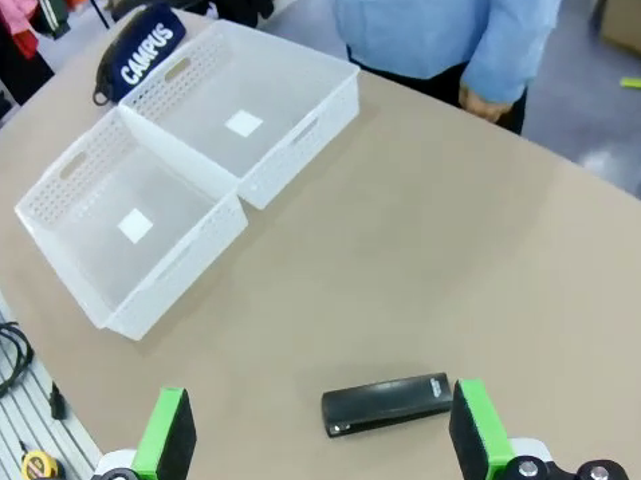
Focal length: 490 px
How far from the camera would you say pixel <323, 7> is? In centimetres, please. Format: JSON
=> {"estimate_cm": 241.7}
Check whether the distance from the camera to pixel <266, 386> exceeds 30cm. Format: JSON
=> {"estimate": true}
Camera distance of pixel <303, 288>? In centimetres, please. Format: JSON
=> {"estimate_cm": 51.8}
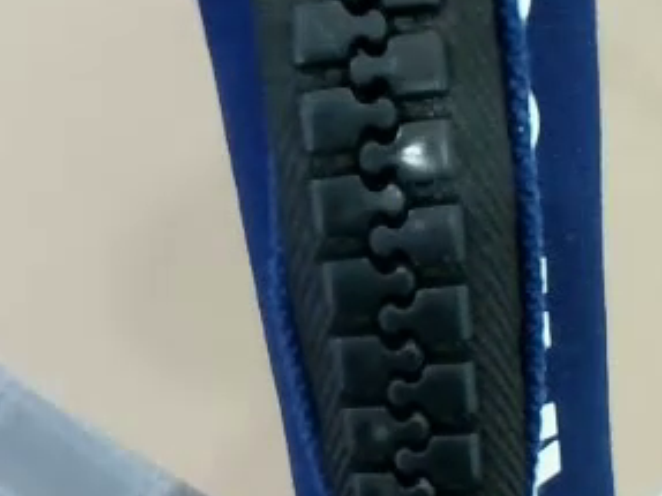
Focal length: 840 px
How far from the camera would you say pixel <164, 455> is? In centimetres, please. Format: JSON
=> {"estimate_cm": 47.1}
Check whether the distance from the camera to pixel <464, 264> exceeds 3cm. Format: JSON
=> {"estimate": true}
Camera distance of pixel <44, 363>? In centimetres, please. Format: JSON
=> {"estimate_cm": 46.1}
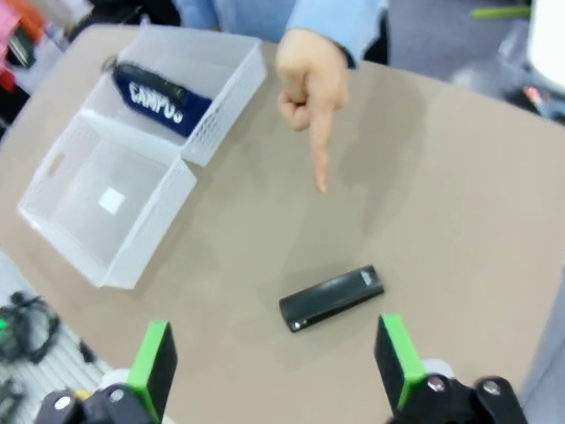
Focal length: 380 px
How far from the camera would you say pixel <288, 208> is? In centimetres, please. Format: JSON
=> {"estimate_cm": 50.2}
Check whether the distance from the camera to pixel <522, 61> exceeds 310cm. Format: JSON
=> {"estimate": false}
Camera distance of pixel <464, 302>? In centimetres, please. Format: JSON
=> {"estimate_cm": 39.3}
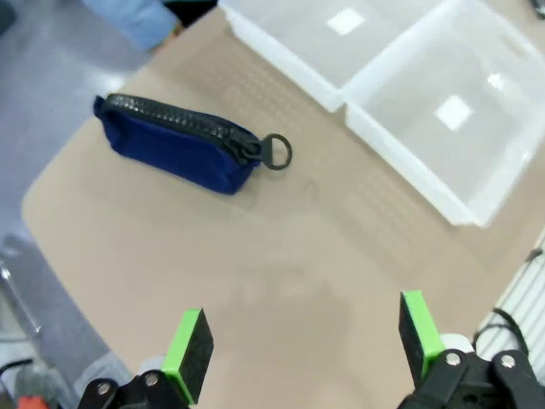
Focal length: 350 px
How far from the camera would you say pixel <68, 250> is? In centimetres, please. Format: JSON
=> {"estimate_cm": 42.8}
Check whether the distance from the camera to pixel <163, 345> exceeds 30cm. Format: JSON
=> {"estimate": true}
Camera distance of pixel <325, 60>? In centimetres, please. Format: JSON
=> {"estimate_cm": 45.4}
